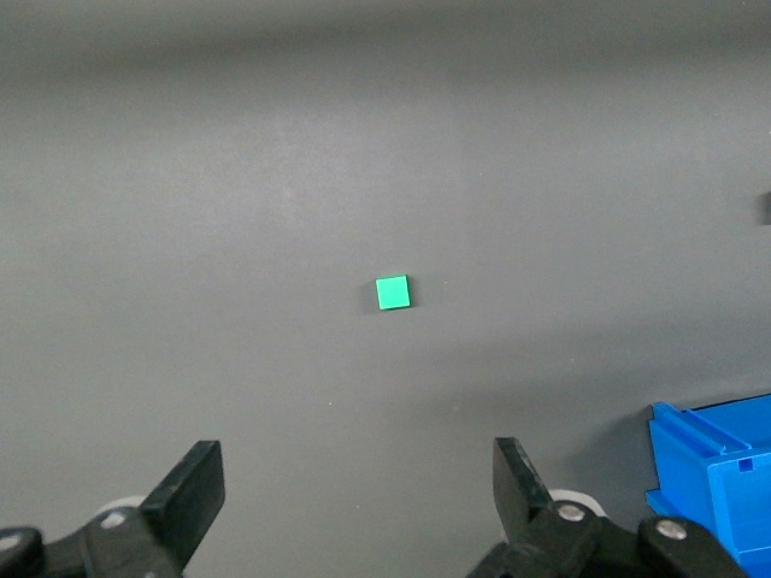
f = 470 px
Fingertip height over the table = 41.7 cm
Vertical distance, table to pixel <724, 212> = 0.0 cm
